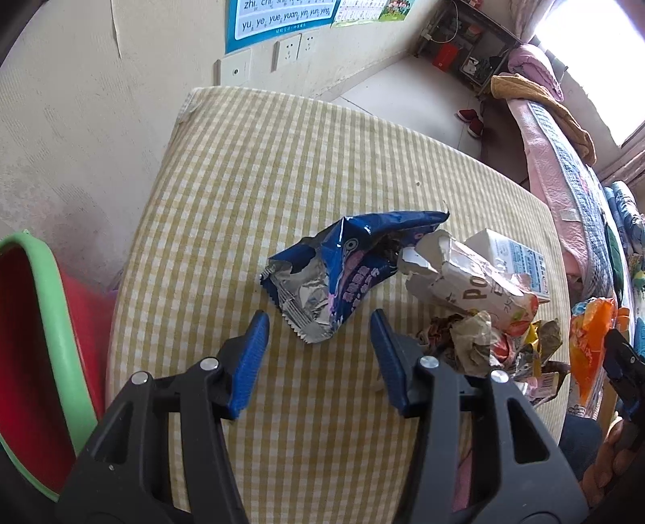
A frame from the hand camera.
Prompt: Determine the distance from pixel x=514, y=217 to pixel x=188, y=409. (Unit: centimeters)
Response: Estimated: 35.8 centimeters.

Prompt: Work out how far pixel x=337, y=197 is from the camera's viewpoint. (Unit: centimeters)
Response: Somewhere near 18.5 centimeters.

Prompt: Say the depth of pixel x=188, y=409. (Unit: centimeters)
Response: It's about 5.1 centimeters away.

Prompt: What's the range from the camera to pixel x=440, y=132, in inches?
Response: Depth: 41.7 inches.

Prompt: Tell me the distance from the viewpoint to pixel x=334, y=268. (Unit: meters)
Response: It's roughly 0.120 meters from the lens.

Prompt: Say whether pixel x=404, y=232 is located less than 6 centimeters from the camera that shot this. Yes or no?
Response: No.

